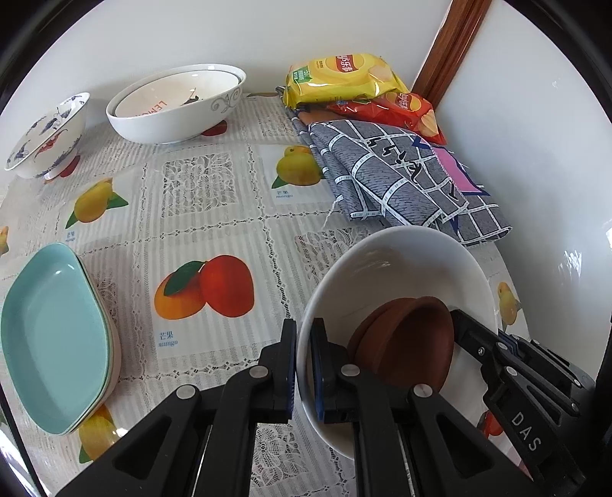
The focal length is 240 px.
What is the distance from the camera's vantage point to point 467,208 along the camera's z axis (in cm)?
26.0

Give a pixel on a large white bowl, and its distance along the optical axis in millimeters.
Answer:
(397, 264), 125 millimeters

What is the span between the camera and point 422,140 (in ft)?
0.87

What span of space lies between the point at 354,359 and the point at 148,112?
0.40 metres

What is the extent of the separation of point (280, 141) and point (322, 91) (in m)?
0.10

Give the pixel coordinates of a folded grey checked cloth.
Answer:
(401, 180)

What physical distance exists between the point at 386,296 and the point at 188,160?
0.25m

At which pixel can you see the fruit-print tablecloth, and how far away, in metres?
(214,207), 0.211 metres

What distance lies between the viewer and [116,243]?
17.3 cm

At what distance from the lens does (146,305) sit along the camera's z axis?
0.16m

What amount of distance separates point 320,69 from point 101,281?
15.55 inches

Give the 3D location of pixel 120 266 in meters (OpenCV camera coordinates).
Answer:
(-0.164, 0.000, 0.165)

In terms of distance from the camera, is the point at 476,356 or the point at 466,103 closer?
the point at 476,356

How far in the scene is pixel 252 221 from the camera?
0.695ft

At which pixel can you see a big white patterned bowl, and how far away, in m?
[179, 103], 0.268 m

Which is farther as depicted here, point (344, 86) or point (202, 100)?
point (344, 86)

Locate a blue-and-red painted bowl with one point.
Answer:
[46, 137]

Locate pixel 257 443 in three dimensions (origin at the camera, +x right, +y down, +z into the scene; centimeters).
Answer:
(-3.3, 12.8, 13.3)

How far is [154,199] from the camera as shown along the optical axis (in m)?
0.20

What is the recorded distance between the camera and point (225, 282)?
7.18 inches

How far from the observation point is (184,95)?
26.8 cm

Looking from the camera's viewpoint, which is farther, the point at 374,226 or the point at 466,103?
the point at 466,103
